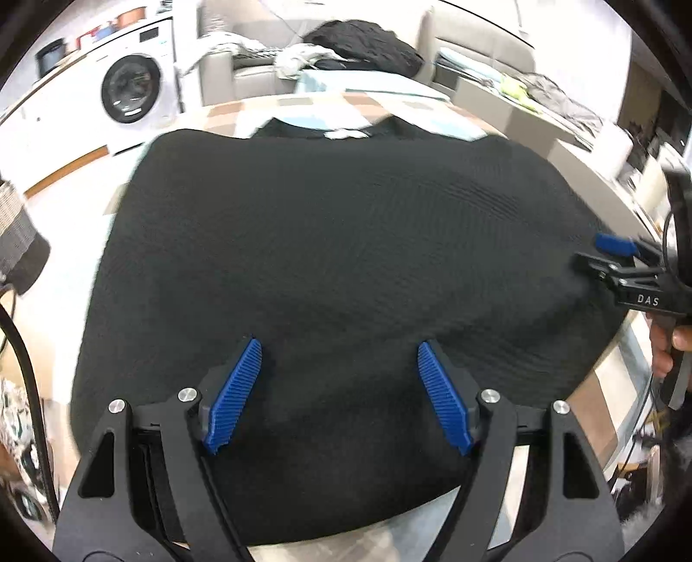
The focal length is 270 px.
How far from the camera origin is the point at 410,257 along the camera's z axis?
159 millimetres

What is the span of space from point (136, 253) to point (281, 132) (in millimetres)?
247

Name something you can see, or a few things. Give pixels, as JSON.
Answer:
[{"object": "checked table", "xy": [605, 389]}]

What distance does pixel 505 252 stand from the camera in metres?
0.165

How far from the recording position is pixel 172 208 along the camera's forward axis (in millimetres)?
178

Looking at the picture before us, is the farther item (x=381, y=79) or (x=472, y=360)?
(x=381, y=79)

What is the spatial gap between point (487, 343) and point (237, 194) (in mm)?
200

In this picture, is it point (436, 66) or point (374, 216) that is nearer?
point (374, 216)

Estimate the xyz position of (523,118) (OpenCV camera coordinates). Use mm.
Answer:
(673, -569, 677)

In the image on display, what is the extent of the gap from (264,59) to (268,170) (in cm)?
178.7

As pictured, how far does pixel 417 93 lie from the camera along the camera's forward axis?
1033 millimetres

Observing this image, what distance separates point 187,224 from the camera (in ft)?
0.564

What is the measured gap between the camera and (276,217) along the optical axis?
179 mm

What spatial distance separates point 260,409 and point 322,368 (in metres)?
0.034

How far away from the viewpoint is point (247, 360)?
97 mm

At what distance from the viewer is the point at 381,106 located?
45.3cm

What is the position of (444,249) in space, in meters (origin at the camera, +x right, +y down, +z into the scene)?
(0.067, -0.016, 0.164)

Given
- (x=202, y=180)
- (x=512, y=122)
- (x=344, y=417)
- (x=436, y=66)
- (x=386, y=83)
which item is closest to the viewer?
(x=344, y=417)
